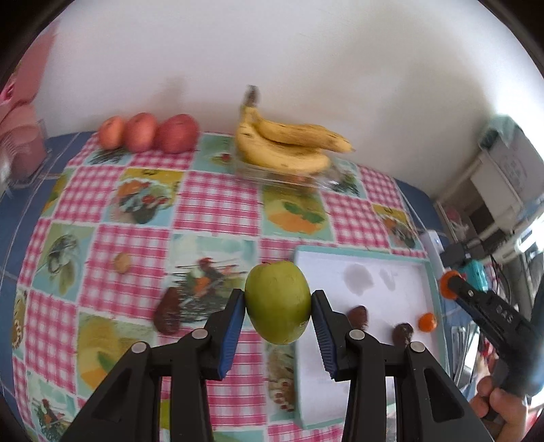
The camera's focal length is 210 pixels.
(1) Depth to the white tray seen at 405,272, please. Answer in inches.
Solution: 13.2 inches
(2) Kindly provide the distance between the white tray seen at 405,272 and the green apple seen at 277,302. Answer in inches.
Solution: 13.4 inches
(3) Measure the straight-line distance from the spot at pixel 187,279 to the tabletop seen at 218,207. Answer in inches.
Solution: 4.5 inches
(4) At what distance from the camera does the tabletop seen at 218,207 appear, in inches?
Solution: 11.7 inches
(5) Can you tell how far the green apple seen at 277,302 is from the camera, in inches?
Solution: 3.9 inches
